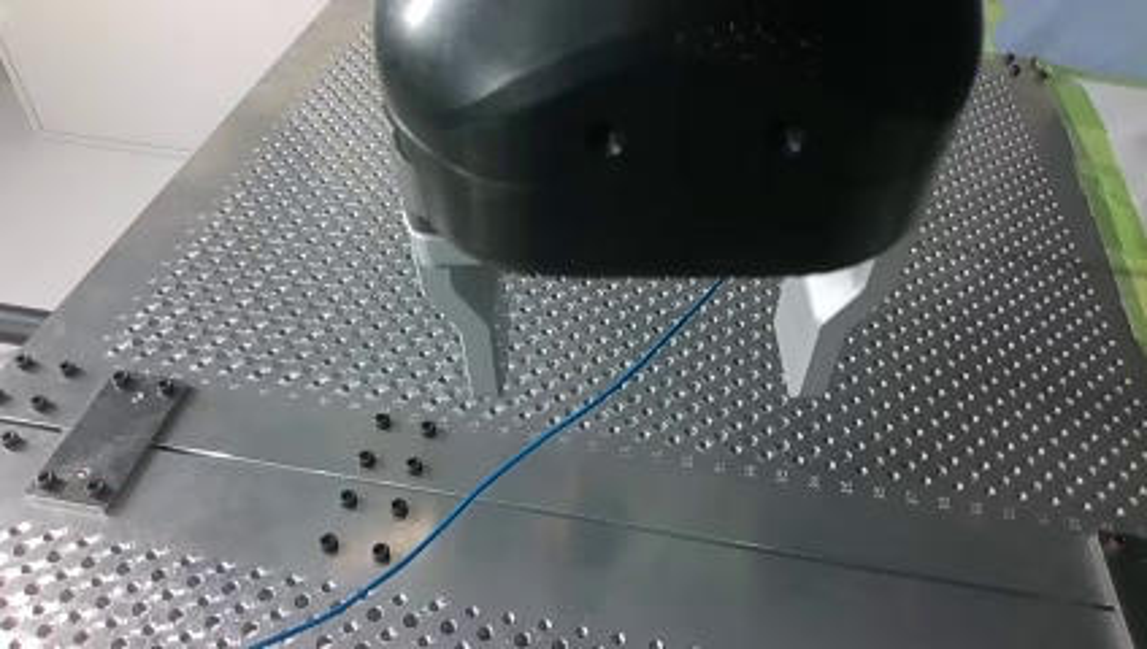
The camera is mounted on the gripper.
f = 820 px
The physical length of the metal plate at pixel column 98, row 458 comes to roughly 9.2 centimeters.
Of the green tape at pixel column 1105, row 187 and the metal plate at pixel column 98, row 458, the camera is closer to the metal plate.
